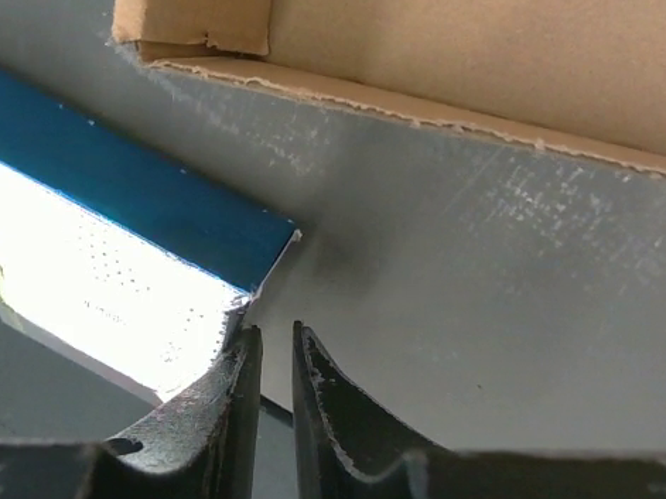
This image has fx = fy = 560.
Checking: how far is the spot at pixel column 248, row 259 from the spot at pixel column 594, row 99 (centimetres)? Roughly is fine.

9 centimetres

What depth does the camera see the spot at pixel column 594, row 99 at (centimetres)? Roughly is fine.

13 centimetres

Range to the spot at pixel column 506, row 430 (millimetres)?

167 millimetres

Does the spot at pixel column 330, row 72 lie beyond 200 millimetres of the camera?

No

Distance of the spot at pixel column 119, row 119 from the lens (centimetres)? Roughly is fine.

15 centimetres

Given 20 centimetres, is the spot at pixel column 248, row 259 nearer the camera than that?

Yes

